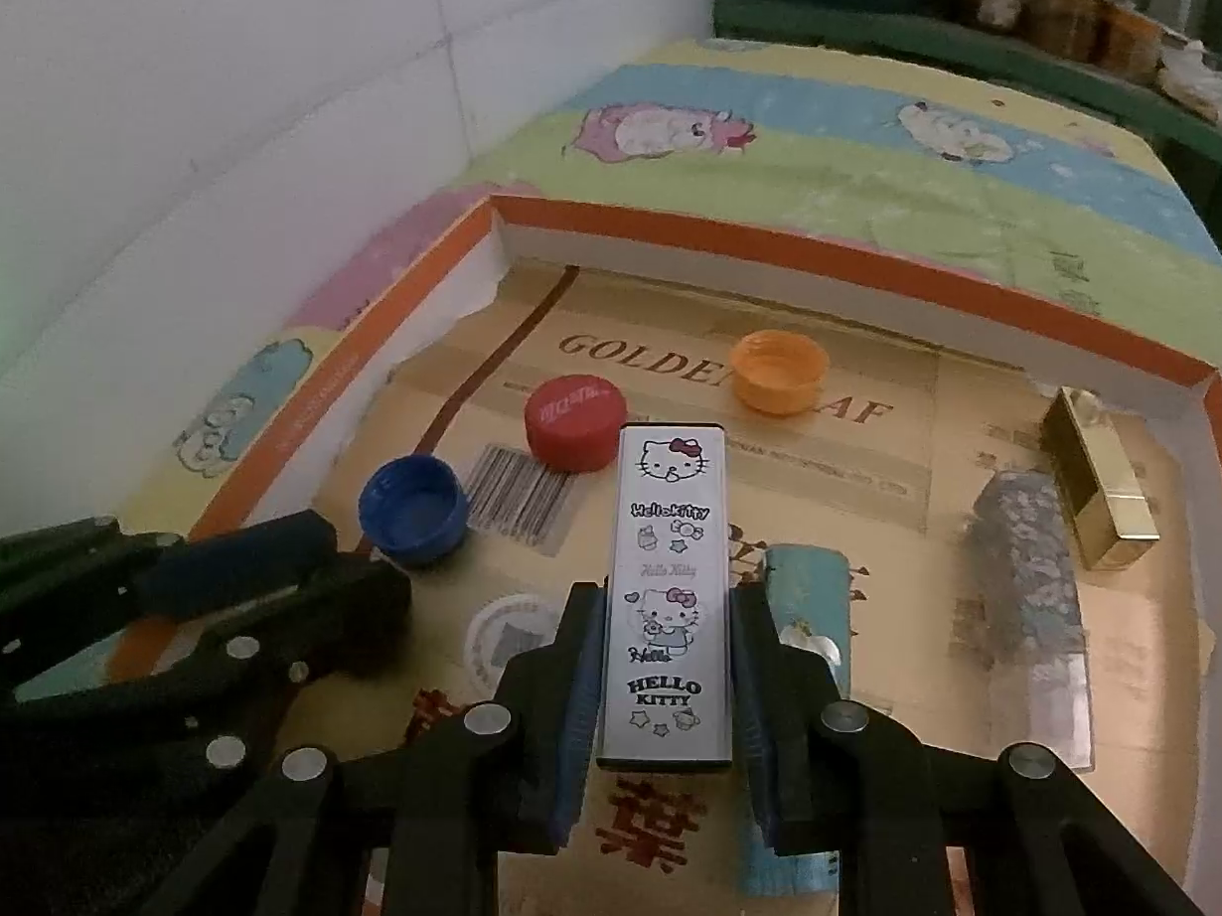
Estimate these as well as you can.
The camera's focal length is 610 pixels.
Pushing the tray @ x=882, y=398 leftward: does that bring it nearer the image centre?
(A) no
(B) yes
B
Which vertical rule-of-thirds line is the tray @ x=882, y=398 farther from: right or left?
(A) right
(B) left
B
